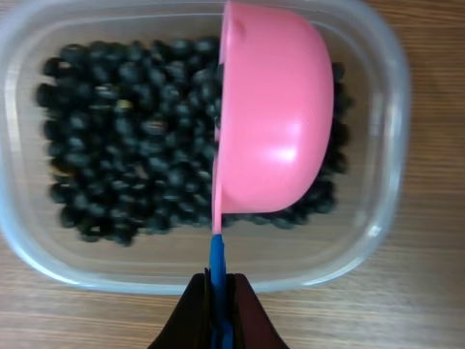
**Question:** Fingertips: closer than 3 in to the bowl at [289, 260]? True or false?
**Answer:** false

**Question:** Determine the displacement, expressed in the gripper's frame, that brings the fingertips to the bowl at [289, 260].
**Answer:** 1.8 in right; 2.7 in down; 3.7 in forward

